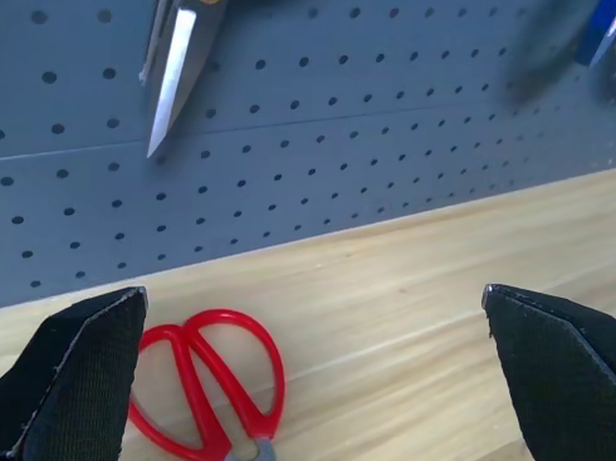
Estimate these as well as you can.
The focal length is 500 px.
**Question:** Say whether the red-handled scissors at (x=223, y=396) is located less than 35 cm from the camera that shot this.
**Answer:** Yep

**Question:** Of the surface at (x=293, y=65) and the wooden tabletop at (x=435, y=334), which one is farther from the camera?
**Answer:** The wooden tabletop at (x=435, y=334)

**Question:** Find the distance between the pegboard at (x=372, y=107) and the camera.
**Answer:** 30.7 cm

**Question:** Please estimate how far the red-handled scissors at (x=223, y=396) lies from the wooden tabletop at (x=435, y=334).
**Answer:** 14.5 cm

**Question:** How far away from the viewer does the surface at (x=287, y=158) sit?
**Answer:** 30.1 cm

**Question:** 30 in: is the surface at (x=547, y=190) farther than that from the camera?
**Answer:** Nope

